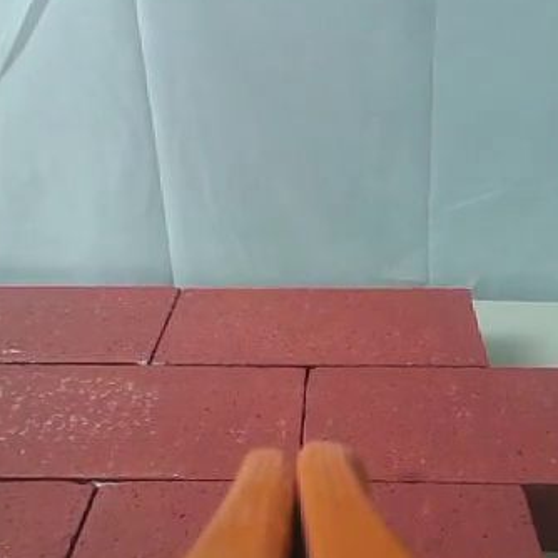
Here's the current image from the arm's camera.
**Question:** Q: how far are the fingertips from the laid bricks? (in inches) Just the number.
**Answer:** 17.0

